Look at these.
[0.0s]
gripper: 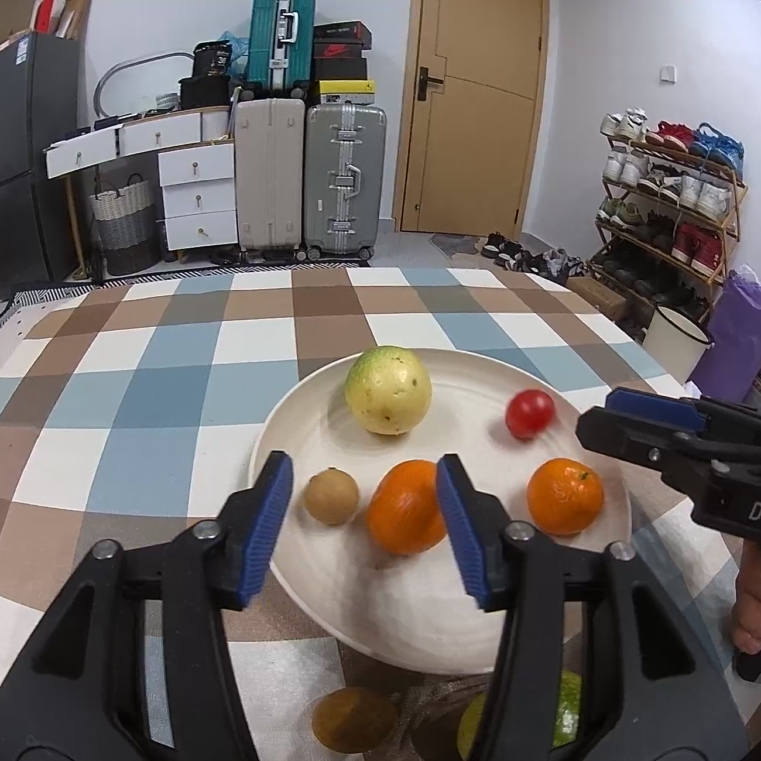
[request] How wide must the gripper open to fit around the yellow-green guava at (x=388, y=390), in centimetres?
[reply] Probably around 5.4 cm.
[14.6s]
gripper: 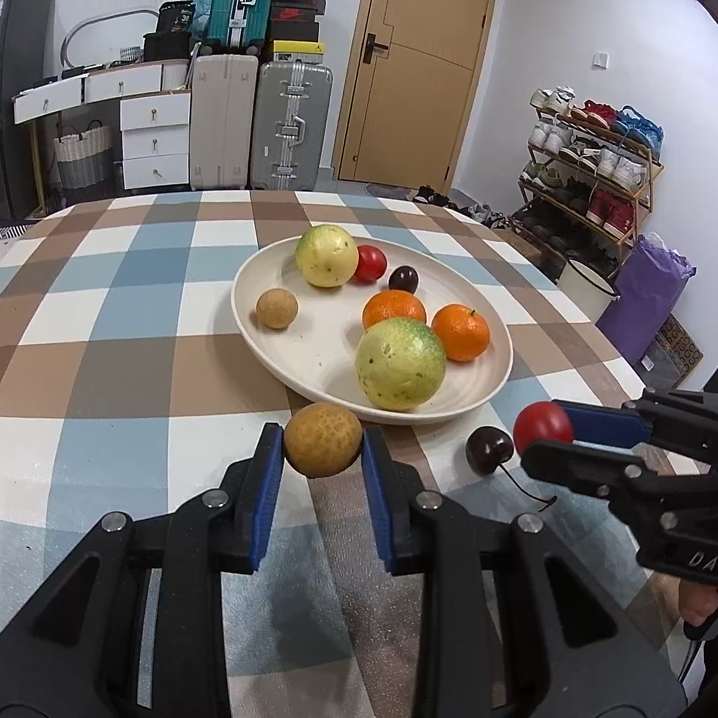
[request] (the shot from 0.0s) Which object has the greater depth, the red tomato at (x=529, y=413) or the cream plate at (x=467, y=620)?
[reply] My answer is the red tomato.
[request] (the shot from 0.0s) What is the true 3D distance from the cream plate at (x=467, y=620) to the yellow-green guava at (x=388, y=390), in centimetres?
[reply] Just about 13.8 cm.
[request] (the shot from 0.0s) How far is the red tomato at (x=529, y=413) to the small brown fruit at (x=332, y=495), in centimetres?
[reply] 14.5 cm
